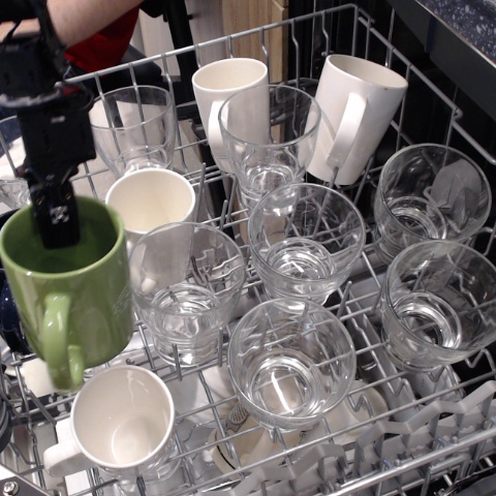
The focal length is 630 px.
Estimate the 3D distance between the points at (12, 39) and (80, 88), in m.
0.052
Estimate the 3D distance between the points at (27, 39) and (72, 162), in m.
0.084
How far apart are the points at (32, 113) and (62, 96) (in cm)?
2.3
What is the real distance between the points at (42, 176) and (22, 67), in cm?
7.0
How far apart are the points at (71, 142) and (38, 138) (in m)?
0.022
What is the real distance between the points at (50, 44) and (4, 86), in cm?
4.1
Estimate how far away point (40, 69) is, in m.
0.401
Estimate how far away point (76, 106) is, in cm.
42.0
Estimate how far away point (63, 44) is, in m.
0.427
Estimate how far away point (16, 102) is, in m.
0.407
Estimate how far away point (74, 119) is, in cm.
42.3
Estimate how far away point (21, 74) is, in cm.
40.2
